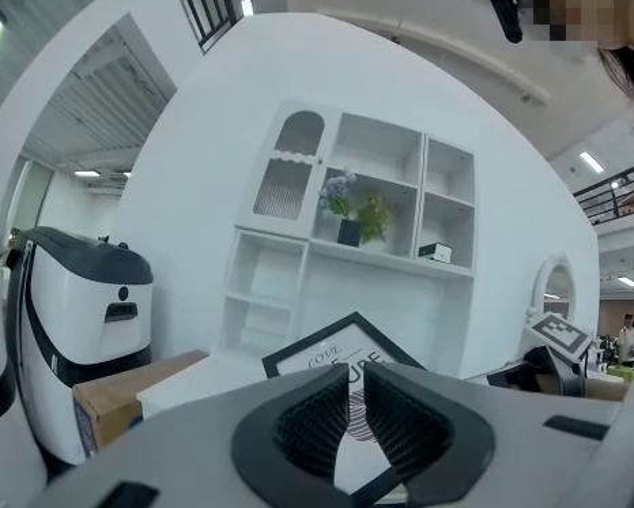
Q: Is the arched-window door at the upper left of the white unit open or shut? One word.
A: shut
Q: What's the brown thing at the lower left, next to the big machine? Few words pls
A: a cardboard box
Q: If I'm looking through this camera, how far away is the potted plant at column 373, row 215?
A: Somewhere near 88.7 cm.
Q: Find the distance between the spot at column 422, row 424 and the camera.
A: The depth is 5.6 cm.
Q: For this image, is the spot at column 290, row 184 less than 34 cm away from the camera? (Y/N)
A: N
Q: Which is further off, the spot at column 532, row 255 or the spot at column 344, row 203?
A: Probably the spot at column 532, row 255.
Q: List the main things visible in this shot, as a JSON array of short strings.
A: ["white shelf unit", "flowers and foliage in a dark pot", "black-framed print", "cardboard box", "black and white machine", "white-framed mirror", "black-and-white patterned marker", "black gripper fingers", "railing", "ceiling lights"]
